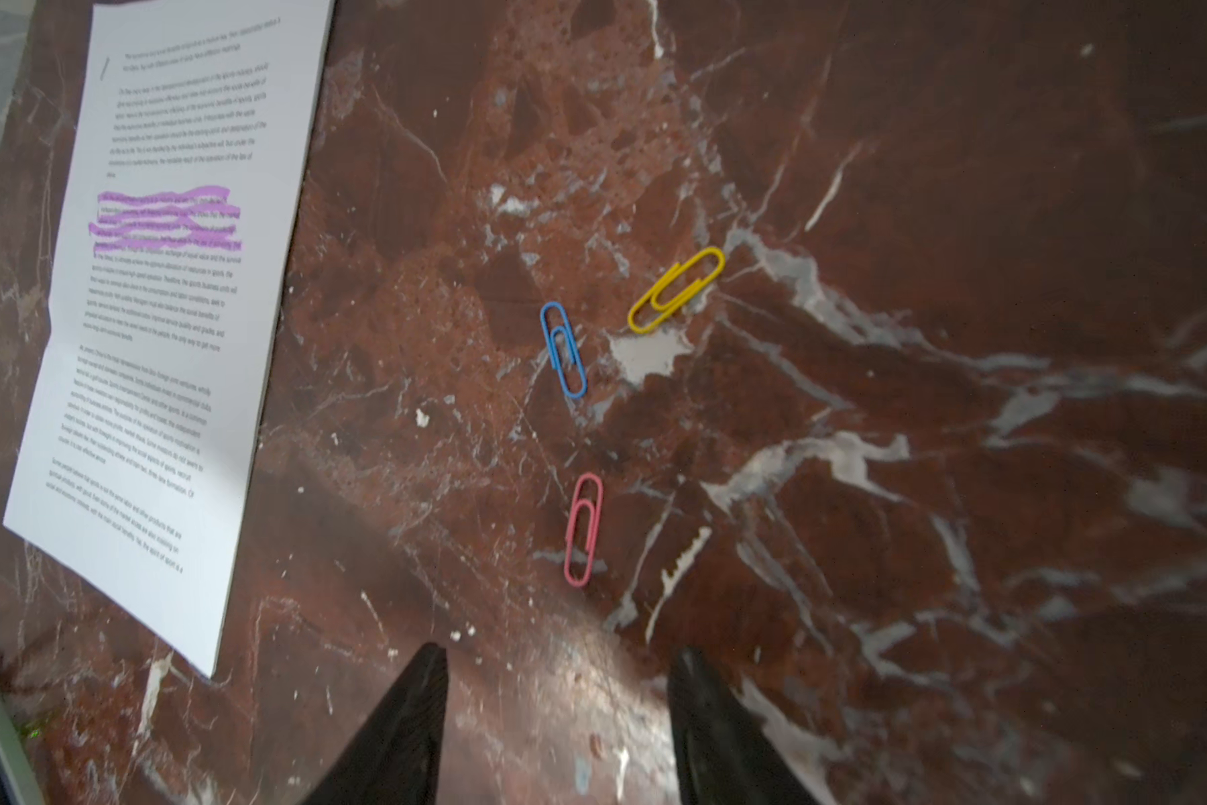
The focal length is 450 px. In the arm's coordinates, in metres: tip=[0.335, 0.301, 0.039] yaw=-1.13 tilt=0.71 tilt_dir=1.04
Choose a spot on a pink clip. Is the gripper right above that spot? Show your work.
Pink clip: pixel (583, 530)
Going straight down, the gripper lands at: (606, 619)
Gap right in the image ≈ -0.007 m
Gap up in the image ≈ 0.021 m
Image right, in the arm's axes = (cos(yaw), sin(yaw)) = (cos(-1.13), sin(-1.13)) = (0.427, -0.904)
Image up, in the arm's axes = (-sin(yaw), cos(yaw)) = (0.904, 0.427)
Move = gap right × image right + gap up × image up = -0.007 × (0.427, -0.904) + 0.021 × (0.904, 0.427) = (0.016, 0.015) m
Goal = tip + move = (0.335, 0.301) + (0.016, 0.015) = (0.351, 0.316) m
Length of the move = √(0.016² + 0.015²) = 0.022 m
Lined up (within 0.02 m)? 0.022 ≥ 0.02, so no
